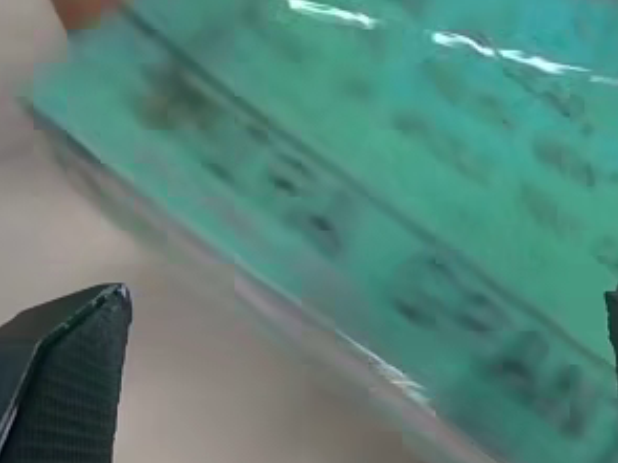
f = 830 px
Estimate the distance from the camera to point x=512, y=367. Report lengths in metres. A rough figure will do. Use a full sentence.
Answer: Point x=512, y=367 is at a depth of 0.15m.
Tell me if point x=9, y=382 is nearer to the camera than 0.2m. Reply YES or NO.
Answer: YES
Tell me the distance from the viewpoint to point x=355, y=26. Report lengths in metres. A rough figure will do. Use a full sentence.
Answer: The image puts point x=355, y=26 at a depth of 0.18m.
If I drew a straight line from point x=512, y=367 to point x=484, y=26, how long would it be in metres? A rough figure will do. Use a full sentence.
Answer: Point x=512, y=367 and point x=484, y=26 are 0.07m apart.
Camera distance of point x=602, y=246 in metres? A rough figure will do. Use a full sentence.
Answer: Along the camera's viewing axis, point x=602, y=246 is 0.16m out.
